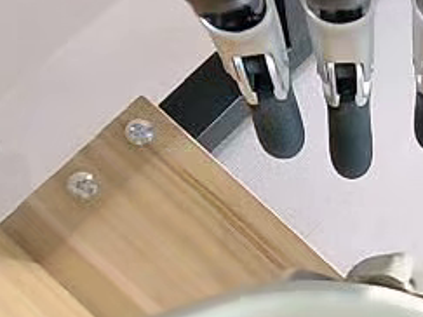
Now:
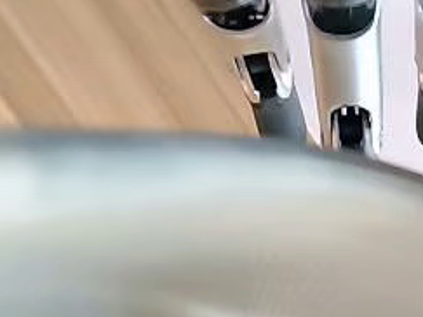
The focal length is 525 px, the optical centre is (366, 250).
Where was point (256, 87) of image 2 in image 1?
on the gripper
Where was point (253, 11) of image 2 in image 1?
on the gripper
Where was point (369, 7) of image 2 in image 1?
on the gripper
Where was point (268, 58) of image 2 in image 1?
on the gripper
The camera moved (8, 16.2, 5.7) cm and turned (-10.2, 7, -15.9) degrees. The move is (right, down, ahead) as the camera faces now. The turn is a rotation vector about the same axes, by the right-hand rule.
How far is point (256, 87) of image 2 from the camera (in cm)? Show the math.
In image 1: it moves with the camera, so can't triangulate
Depth by eye ≈ 14.0 cm
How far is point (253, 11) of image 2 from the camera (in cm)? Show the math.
In image 1: it moves with the camera, so can't triangulate
Depth by eye ≈ 10.9 cm
